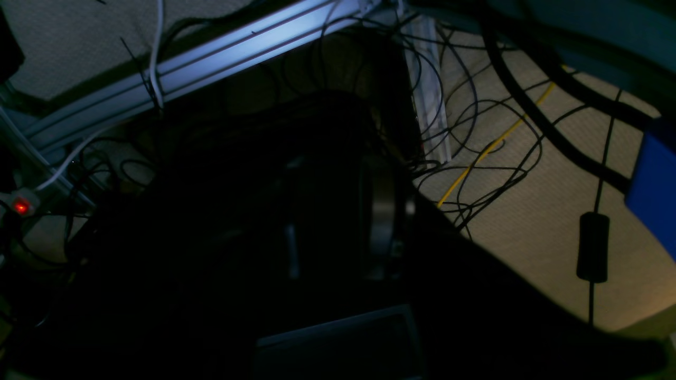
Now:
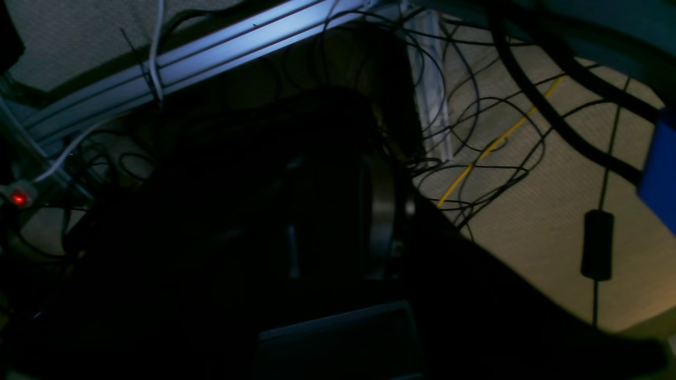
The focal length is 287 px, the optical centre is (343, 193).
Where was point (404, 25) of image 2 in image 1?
[401, 30]
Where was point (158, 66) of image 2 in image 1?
[158, 74]
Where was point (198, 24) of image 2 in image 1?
[197, 32]
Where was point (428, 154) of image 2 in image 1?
[426, 156]
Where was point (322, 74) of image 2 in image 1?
[321, 79]
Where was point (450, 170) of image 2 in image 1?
[449, 172]
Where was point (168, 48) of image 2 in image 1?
[168, 56]
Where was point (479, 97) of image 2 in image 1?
[477, 99]
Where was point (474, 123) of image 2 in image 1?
[472, 125]
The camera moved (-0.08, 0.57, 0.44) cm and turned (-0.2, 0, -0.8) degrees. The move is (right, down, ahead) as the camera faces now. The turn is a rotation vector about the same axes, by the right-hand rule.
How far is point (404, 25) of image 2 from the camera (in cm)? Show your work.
Same point in image 1: (401, 30)
Lens distortion: small
Without the rotation = (401, 30) rotated by (0.2, 0, 0.8) degrees = (403, 30)
Parallax in y = 30 - 25 = 5 px, too small to triangulate
Estimated depth: about 51.1 cm
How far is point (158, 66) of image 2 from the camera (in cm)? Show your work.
Same point in image 1: (158, 74)
Lens distortion: small
Without the rotation = (158, 74) rotated by (0.2, 0, 0.8) degrees = (159, 70)
Parallax in y = 70 - 66 = 4 px, too small to triangulate
Estimated depth: about 51.6 cm
